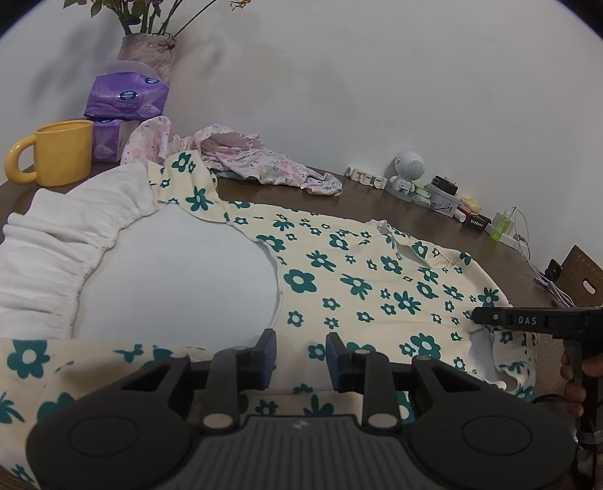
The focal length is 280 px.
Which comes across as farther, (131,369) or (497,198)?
(497,198)

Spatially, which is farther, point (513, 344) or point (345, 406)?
point (513, 344)

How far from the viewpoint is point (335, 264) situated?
28.3cm

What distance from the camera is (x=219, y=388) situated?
0.244 feet

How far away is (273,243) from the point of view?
276 millimetres

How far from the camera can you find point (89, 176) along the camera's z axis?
0.296 metres

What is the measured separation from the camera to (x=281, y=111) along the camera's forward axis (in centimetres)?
58.6

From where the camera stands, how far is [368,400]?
7.0 cm

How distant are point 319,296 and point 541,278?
0.794 metres

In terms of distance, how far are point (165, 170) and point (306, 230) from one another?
18.5cm

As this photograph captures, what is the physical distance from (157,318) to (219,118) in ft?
1.863

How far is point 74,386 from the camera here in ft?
0.275

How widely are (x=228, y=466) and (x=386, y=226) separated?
0.387 metres

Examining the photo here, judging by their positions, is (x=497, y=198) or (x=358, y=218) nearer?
(x=358, y=218)

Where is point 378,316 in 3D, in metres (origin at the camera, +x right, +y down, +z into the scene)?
(0.065, 0.038, 0.230)

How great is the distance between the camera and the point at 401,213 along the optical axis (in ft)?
1.855

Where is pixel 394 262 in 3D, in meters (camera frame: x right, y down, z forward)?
(0.112, -0.012, 0.329)

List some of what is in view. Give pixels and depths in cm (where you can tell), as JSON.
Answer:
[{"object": "yellow mug", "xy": [60, 152]}, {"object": "brown bench", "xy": [377, 199]}, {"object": "pink floral garment", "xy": [256, 161], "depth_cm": 41.5}]
